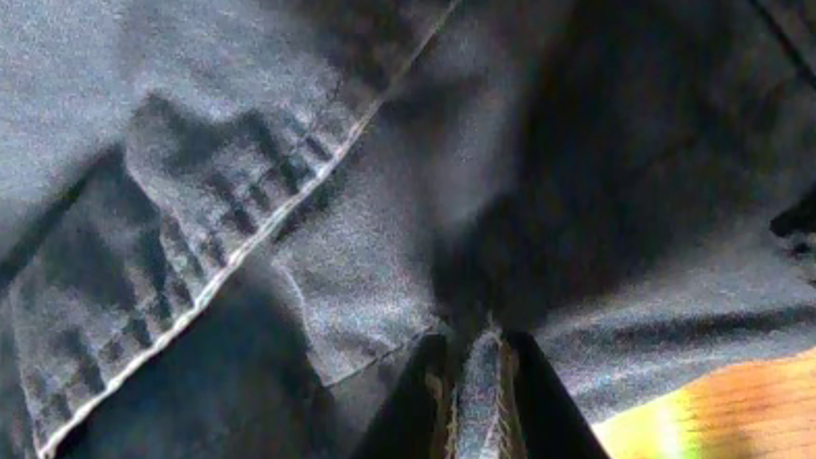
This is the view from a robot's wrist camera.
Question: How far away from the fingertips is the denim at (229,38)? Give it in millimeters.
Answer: Around 70 millimeters.

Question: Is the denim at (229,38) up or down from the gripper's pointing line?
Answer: Up.

